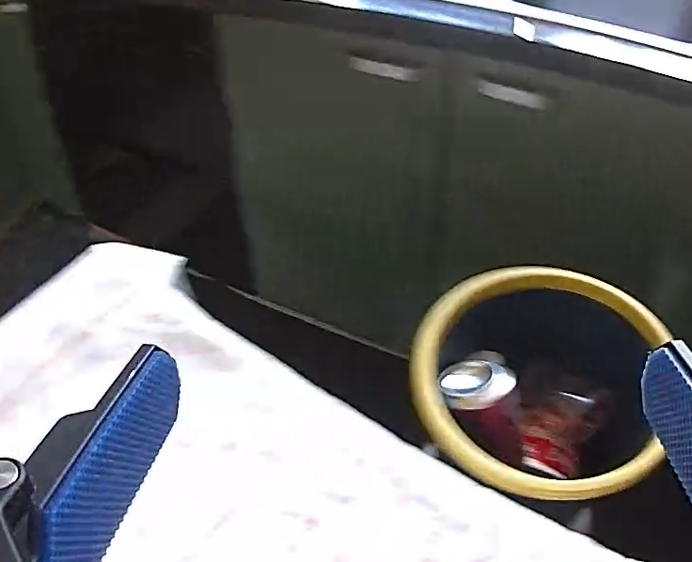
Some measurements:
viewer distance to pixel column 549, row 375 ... 560 mm
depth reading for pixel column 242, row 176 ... 1080 mm
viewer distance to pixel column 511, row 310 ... 548 mm
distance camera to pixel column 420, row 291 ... 1054 mm
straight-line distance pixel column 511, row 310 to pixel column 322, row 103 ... 485 mm
